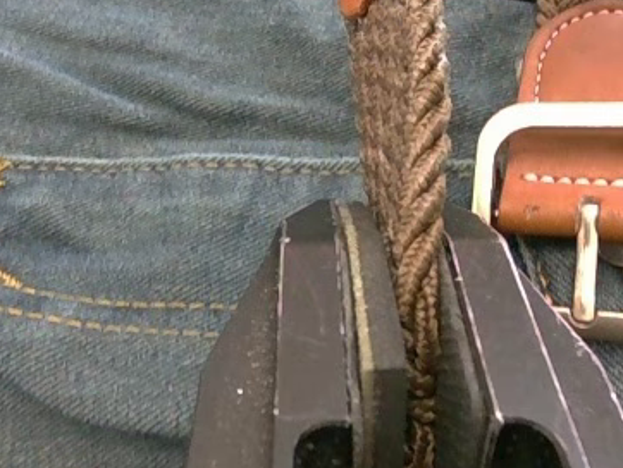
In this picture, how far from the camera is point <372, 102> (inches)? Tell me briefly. 3.4 in or so.
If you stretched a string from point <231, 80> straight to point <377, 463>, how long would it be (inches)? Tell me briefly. 3.7 in
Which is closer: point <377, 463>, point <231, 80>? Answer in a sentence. It looks like point <377, 463> is nearer.
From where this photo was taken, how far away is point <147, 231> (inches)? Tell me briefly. Depth: 4.8 in.
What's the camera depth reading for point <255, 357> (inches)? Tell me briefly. Close to 2.5 in.
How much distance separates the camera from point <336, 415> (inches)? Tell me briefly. Roughly 2.3 in from the viewpoint.
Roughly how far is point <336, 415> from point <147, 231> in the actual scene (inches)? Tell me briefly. ~2.9 in
